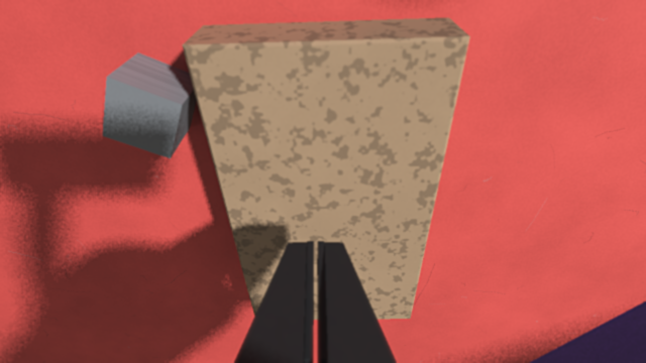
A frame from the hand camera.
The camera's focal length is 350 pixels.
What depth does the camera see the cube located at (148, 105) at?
roughly 98 millimeters

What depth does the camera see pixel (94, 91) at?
roughly 117 millimeters

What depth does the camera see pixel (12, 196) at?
roughly 145 millimeters

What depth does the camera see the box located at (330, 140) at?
roughly 103 millimeters

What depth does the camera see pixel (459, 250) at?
roughly 162 millimeters

